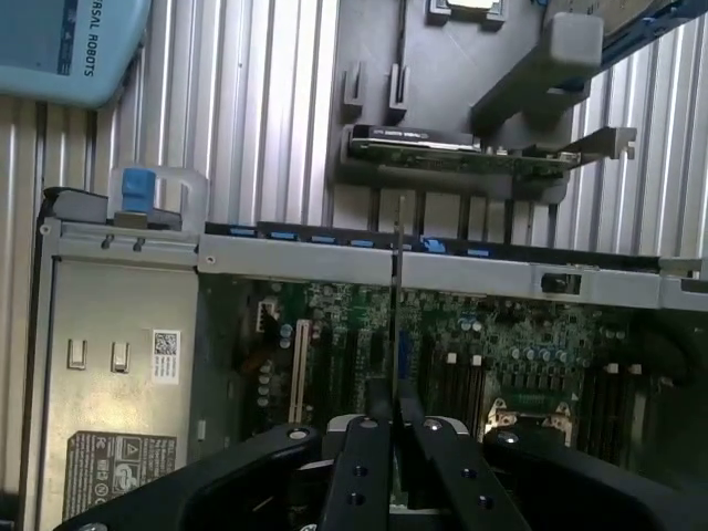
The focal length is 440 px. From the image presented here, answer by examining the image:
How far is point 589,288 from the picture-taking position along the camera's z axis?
211mm

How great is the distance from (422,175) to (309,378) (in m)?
0.193

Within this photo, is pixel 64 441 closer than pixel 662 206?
Yes

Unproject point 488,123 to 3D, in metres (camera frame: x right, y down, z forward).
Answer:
(0.113, -0.123, 0.361)

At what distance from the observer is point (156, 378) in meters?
0.204

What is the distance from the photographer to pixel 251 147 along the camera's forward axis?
0.362m

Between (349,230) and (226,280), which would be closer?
(226,280)

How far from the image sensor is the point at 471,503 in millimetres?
75

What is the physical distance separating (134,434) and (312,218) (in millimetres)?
215

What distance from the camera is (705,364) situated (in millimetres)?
310

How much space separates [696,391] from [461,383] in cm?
16.8

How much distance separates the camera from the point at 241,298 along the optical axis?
1.024ft

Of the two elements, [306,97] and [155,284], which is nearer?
[155,284]

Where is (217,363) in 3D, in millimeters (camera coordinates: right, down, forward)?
(-79, 54, 254)

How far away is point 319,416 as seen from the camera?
0.357m

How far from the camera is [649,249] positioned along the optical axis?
0.389m

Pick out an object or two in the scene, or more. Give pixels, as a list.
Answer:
- stick [395,288]

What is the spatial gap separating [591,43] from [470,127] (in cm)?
13.8
